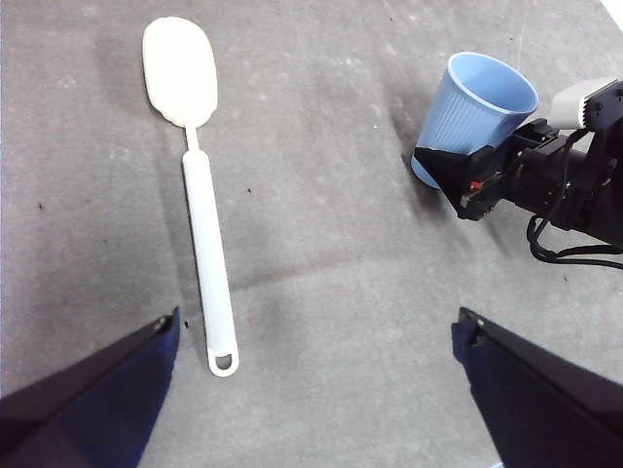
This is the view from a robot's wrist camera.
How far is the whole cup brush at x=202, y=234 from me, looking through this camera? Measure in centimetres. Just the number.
31.1
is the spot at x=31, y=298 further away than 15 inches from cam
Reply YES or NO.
NO
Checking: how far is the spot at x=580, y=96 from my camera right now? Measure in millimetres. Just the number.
286
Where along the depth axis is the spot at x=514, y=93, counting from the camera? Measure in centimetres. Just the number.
38.0
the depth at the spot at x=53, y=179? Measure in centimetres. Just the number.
30.5
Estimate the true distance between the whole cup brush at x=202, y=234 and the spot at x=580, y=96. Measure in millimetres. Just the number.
267
